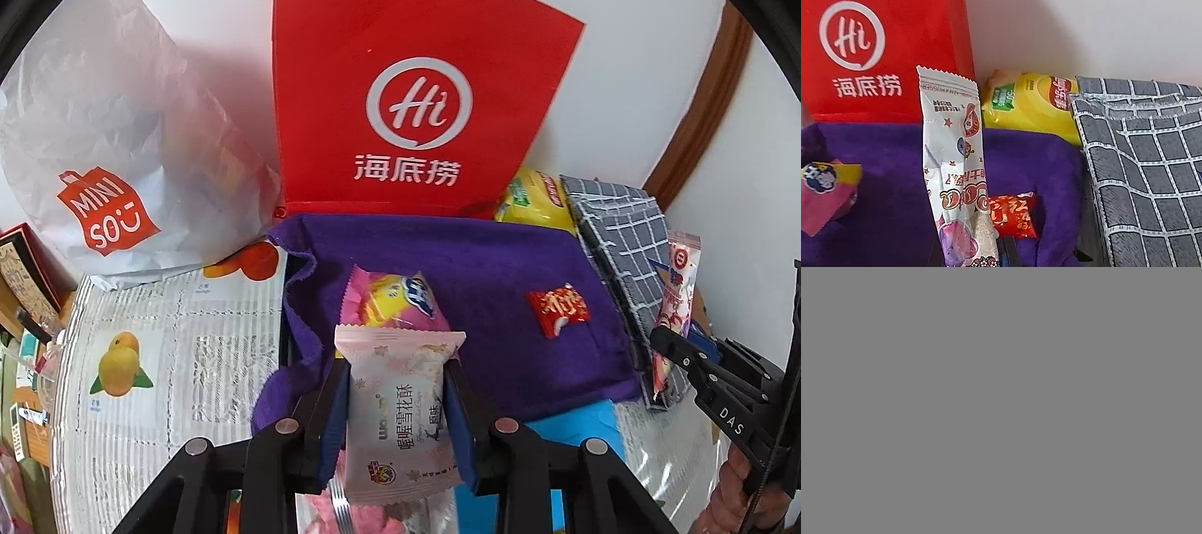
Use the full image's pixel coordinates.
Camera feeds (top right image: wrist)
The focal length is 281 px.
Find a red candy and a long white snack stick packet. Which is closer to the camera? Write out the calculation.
Red candy: pixel (1012, 216), depth ~ 24.0 cm
Long white snack stick packet: pixel (957, 182), depth ~ 9.7 cm
Comparison: 9.7 < 24.0
Closer to the camera: long white snack stick packet
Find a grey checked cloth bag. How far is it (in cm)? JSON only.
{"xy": [1182, 204], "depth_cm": 22.8}
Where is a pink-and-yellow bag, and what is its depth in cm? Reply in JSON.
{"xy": [821, 193], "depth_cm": 23.2}
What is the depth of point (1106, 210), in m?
0.206
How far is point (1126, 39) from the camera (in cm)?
31.7
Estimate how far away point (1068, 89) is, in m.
0.334
